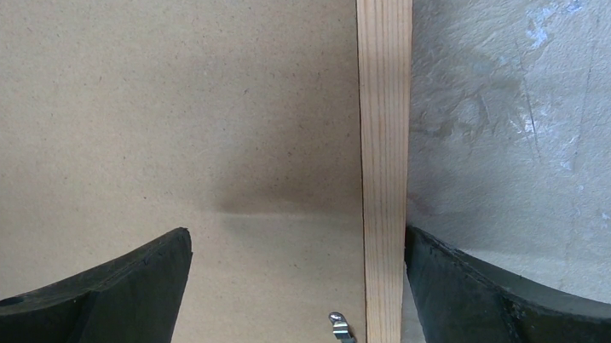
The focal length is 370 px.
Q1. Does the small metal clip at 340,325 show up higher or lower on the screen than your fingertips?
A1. Lower

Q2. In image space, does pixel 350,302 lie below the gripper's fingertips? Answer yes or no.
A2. Yes

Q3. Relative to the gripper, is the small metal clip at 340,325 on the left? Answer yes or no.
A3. No

